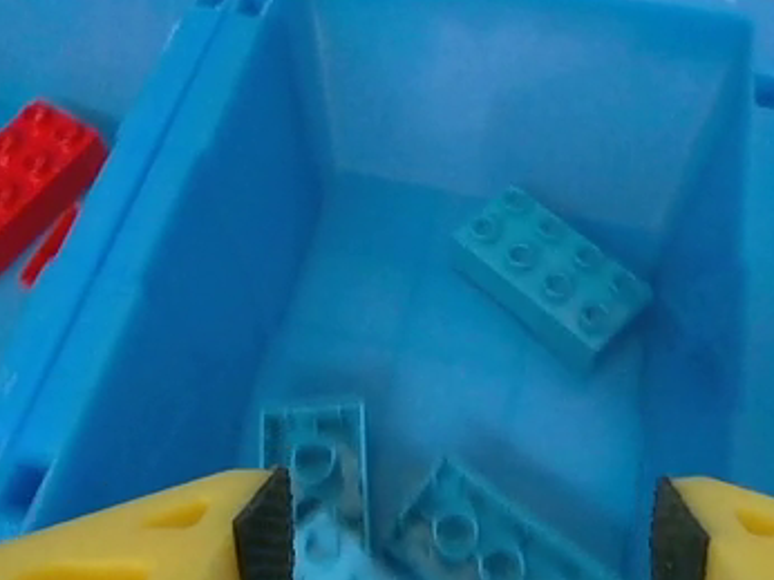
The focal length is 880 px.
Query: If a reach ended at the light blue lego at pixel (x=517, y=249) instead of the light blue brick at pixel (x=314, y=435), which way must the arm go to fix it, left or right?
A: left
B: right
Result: A
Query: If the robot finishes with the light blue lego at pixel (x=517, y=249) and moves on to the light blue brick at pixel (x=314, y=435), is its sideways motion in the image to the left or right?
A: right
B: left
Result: B
